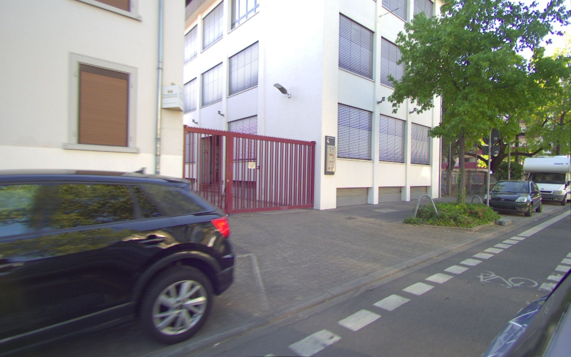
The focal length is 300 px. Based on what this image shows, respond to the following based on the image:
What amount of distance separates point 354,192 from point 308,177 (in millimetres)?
2954

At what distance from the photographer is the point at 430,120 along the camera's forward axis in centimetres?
1788

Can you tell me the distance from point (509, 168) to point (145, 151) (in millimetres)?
32450

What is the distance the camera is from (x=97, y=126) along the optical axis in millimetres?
6919

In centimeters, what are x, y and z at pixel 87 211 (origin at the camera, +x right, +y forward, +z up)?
(-195, 298, -35)

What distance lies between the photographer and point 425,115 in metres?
17.4

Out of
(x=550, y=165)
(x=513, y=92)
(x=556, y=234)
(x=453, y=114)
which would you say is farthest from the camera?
(x=550, y=165)

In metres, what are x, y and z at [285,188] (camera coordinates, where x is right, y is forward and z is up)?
(0.15, 11.00, -0.46)

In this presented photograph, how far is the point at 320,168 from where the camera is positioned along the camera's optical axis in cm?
1180

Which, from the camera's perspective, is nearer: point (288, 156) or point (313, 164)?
point (313, 164)

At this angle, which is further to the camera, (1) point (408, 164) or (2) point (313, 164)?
(1) point (408, 164)

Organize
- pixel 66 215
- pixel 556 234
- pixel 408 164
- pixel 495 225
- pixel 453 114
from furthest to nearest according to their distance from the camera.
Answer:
pixel 408 164, pixel 453 114, pixel 495 225, pixel 556 234, pixel 66 215

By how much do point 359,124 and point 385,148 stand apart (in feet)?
7.97

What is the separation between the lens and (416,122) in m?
16.9

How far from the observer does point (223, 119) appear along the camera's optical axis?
58.5 feet

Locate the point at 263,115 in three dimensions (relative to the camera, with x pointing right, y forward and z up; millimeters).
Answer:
(-918, 14703, 2868)

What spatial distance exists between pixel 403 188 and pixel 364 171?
4.06m

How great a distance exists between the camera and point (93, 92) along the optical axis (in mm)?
6859

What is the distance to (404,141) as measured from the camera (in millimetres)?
16097

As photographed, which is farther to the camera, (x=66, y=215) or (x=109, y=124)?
(x=109, y=124)

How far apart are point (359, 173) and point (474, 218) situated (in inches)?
207

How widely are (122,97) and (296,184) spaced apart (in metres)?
6.49

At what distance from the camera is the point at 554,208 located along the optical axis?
1462 centimetres
